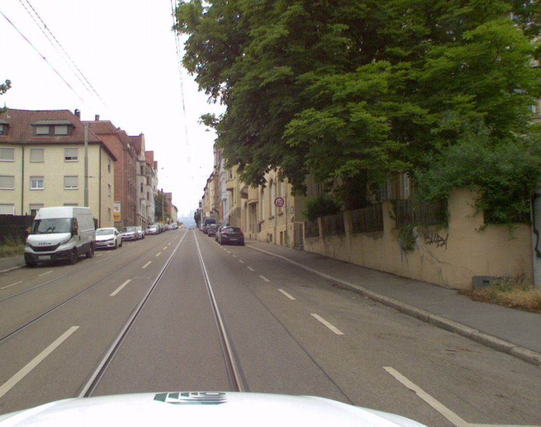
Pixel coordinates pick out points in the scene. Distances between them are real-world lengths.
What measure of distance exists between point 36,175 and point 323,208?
33.0 meters

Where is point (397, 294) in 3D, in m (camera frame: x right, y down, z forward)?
(2.58, 1.74, 10.13)

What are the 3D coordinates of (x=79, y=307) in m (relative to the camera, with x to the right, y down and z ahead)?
(-3.60, 1.75, 7.69)

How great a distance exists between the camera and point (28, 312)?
704cm

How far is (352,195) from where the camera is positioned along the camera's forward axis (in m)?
18.4

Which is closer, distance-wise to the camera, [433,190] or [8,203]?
[433,190]

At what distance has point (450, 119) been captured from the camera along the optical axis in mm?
11725

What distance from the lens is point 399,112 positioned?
12502 millimetres

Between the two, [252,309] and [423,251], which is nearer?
[252,309]

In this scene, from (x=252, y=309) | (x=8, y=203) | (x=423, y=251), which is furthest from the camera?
(x=8, y=203)

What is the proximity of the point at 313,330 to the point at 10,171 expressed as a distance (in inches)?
1693

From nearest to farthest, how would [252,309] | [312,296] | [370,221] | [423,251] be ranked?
[252,309], [312,296], [423,251], [370,221]

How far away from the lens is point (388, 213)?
1352 centimetres

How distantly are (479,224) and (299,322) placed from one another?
203 inches

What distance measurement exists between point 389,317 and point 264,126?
8546 mm

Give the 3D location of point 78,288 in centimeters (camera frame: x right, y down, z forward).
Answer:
(-475, 182, 1010)

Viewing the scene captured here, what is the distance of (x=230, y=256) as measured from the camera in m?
20.8

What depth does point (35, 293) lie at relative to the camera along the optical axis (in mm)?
9201

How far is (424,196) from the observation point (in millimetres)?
10969

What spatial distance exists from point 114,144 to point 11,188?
75.3 feet

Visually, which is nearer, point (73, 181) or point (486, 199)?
point (486, 199)

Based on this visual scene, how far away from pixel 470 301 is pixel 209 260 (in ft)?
36.8

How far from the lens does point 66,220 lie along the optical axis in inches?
732
